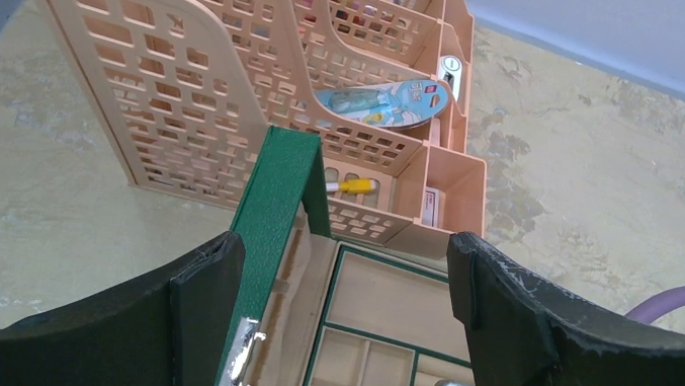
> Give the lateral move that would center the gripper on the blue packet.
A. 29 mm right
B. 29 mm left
A
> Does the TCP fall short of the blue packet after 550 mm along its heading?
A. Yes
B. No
B
